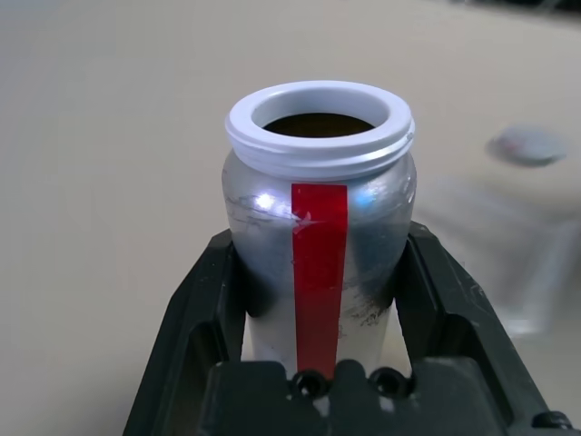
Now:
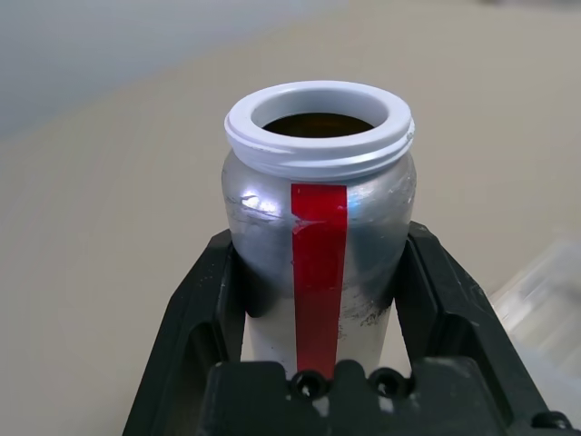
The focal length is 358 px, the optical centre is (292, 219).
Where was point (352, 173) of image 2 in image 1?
moved
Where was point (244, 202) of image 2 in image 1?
moved
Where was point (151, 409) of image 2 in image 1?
on the gripper
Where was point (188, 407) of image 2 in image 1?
on the gripper
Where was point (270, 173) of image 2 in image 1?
moved
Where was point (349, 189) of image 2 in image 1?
moved
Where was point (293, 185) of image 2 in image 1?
moved
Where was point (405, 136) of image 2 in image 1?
on the gripper
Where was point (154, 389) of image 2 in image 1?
on the gripper
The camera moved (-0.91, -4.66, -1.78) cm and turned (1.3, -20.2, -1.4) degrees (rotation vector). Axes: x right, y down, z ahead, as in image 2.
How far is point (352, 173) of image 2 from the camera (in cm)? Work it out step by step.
In image 1: it moved, so can't triangulate
Estimated depth ≈ 7.5 cm
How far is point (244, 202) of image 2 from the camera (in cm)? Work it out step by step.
In image 1: it moved, so can't triangulate
Estimated depth ≈ 8.3 cm
